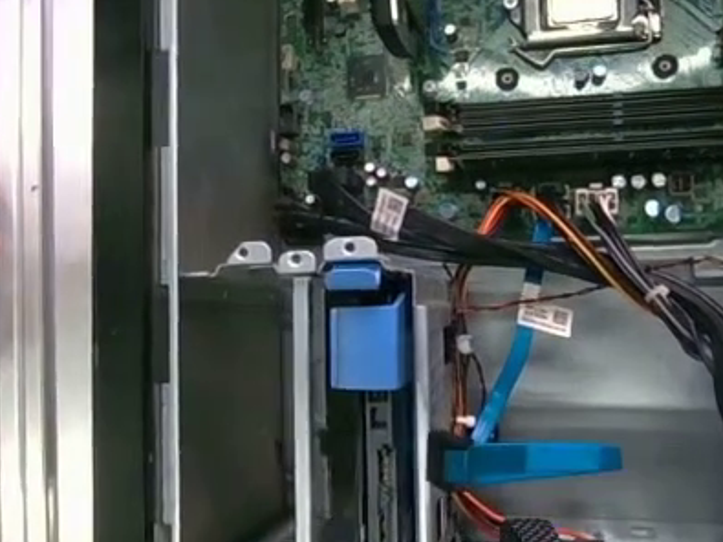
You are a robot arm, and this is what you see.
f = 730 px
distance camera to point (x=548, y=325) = 31.1 cm
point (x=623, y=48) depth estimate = 34.7 cm
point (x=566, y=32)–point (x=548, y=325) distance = 14.8 cm
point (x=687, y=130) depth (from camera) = 33.3 cm
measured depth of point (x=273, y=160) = 37.6 cm
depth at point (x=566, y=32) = 35.3 cm
